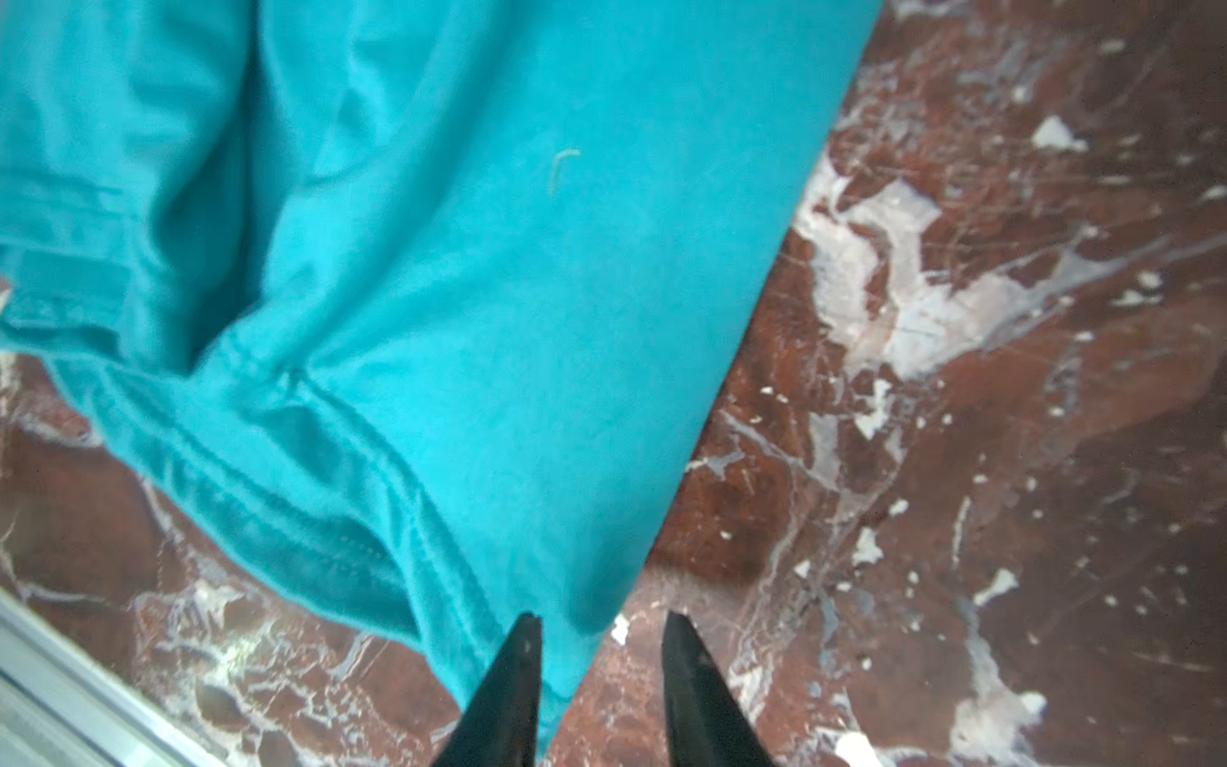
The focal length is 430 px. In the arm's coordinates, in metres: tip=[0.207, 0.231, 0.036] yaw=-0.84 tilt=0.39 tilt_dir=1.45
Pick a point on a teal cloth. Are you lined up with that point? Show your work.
Teal cloth: pixel (390, 243)
Spot straight below the gripper: (616, 571)
Gap right in the image ≈ -0.052 m
Gap up in the image ≈ 0.080 m
Image right, in the arm's axes = (cos(yaw), sin(yaw)) = (cos(-0.84), sin(-0.84)) = (0.667, -0.745)
Image up, in the arm's axes = (-sin(yaw), cos(yaw)) = (0.745, 0.667)
Move = gap right × image right + gap up × image up = -0.052 × (0.667, -0.745) + 0.080 × (0.745, 0.667) = (0.025, 0.092) m
Target = tip + move = (0.207, 0.231) + (0.025, 0.092) = (0.232, 0.323) m
Distance to move = √(0.025² + 0.092²) = 0.095 m
Lined up (within 0.02 m)? 0.095 ≥ 0.02, so no
